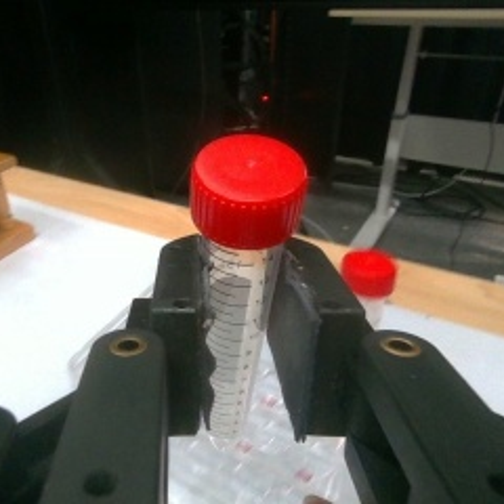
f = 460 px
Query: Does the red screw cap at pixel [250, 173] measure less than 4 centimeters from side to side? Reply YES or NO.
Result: YES
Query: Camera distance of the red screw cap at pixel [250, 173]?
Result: Close to 0.067 meters.
